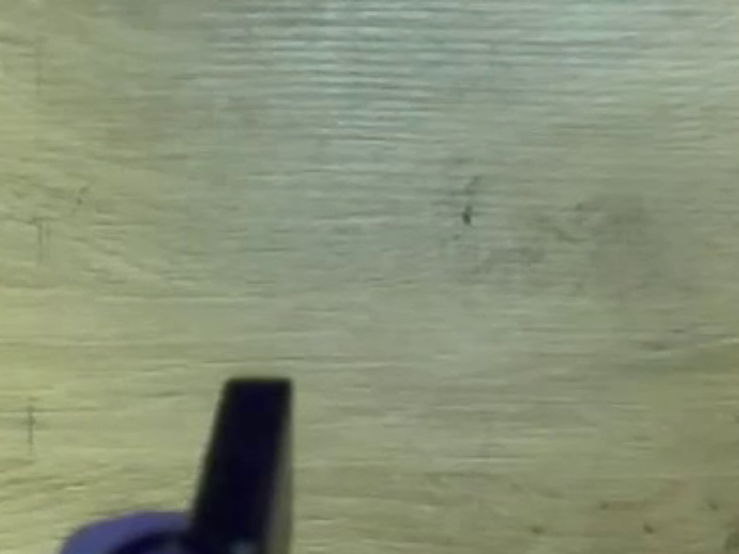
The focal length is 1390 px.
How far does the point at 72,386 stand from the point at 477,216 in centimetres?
14.8

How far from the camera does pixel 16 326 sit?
1.546 ft

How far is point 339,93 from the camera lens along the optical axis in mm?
457

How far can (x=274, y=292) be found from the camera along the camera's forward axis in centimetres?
46.1

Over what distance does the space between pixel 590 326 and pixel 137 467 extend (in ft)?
0.522

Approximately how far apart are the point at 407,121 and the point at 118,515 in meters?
0.164

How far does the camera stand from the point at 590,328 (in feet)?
1.473

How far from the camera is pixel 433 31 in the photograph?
17.82 inches

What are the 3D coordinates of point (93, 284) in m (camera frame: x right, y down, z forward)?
(-0.093, 0.003, 0.468)

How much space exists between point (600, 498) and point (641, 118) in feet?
0.406

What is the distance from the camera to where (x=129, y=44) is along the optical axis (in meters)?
0.464

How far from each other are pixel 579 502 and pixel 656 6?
0.530 feet

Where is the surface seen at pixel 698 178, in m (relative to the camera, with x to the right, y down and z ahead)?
(0.105, -0.031, 0.444)

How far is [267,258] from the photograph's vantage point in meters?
0.461

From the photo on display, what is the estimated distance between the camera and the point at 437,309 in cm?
45.5

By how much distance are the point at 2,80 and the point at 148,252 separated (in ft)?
0.251

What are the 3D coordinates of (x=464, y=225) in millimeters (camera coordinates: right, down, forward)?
(31, -17, 453)

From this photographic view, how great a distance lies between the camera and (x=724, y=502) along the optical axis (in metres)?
0.446
